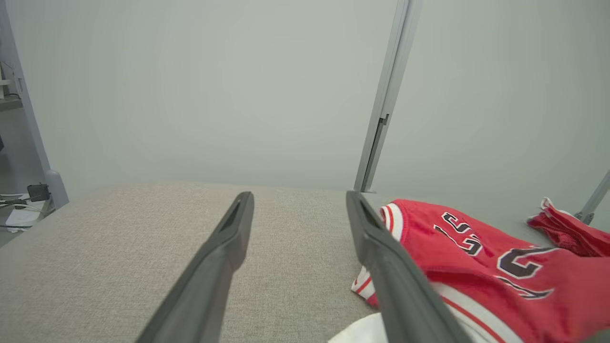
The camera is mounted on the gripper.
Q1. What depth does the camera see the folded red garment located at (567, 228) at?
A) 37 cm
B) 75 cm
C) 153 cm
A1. A

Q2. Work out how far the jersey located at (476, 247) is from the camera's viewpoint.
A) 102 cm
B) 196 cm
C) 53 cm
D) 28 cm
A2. D

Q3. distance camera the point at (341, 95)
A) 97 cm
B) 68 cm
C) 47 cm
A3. B

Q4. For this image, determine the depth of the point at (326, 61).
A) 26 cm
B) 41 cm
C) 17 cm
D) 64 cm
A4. D

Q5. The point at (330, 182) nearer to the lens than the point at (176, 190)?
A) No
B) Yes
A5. A

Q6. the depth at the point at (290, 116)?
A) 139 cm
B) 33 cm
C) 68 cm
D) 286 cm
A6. C

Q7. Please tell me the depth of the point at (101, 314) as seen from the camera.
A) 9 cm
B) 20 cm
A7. B

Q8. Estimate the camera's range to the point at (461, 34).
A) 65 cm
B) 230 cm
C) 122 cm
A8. A

